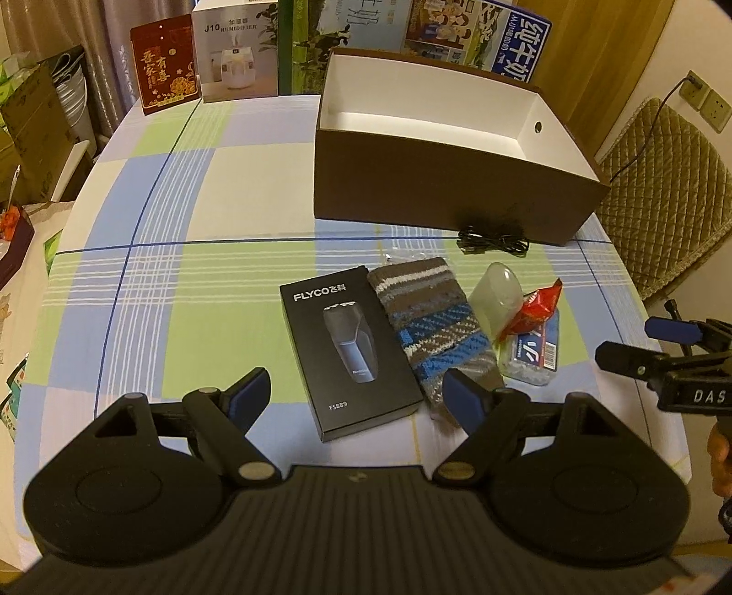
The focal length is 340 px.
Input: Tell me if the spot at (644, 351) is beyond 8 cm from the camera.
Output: yep
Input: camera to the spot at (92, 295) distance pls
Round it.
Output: 29 cm
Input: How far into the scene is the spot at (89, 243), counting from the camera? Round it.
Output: 32 cm
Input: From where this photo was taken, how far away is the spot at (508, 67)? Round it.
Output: 51 cm
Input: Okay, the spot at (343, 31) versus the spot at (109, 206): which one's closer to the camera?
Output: the spot at (109, 206)
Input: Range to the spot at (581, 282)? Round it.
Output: 38 cm
